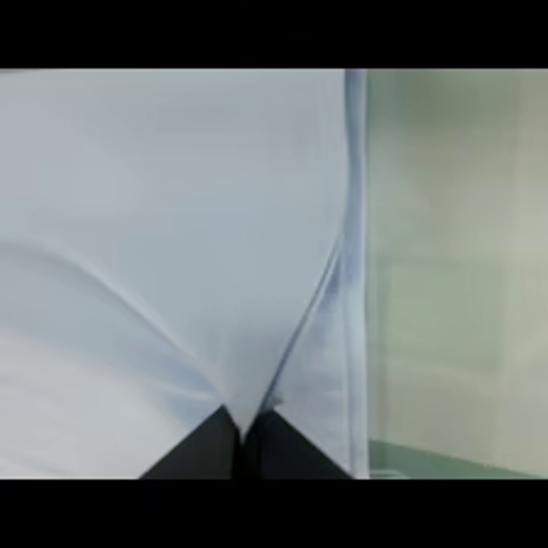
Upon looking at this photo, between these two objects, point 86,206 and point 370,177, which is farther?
point 86,206

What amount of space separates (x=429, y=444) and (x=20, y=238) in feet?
0.654

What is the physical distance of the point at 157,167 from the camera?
0.216 metres

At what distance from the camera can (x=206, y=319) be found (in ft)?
0.768

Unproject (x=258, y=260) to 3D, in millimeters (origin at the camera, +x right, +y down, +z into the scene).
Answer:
(8, -17, 213)

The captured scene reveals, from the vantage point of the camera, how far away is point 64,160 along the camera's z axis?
237 mm

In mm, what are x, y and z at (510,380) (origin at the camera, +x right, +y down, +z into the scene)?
(90, 25, 187)

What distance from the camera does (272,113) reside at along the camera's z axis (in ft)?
0.602

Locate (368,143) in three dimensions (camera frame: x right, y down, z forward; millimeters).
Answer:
(40, -50, 173)

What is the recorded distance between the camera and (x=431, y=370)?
0.200 meters

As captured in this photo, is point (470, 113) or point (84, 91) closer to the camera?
point (470, 113)

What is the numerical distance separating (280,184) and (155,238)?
0.202 feet

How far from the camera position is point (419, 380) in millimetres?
204

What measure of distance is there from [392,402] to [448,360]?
0.100 ft

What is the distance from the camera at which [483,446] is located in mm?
204

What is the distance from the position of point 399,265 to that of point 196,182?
0.080 meters

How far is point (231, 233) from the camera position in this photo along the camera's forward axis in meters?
0.213

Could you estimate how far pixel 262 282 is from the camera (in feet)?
0.710

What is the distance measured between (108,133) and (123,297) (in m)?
0.070

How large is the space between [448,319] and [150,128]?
0.416 ft
